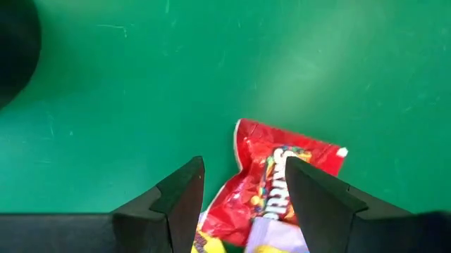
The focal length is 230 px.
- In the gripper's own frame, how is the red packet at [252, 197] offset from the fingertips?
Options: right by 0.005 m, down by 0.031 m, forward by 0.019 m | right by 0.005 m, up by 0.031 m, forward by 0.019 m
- right by 0.005 m, down by 0.031 m, forward by 0.019 m
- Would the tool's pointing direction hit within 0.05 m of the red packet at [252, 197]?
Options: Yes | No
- Yes
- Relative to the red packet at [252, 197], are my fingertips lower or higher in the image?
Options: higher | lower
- higher
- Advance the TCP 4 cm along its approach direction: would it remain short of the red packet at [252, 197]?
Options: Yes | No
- No
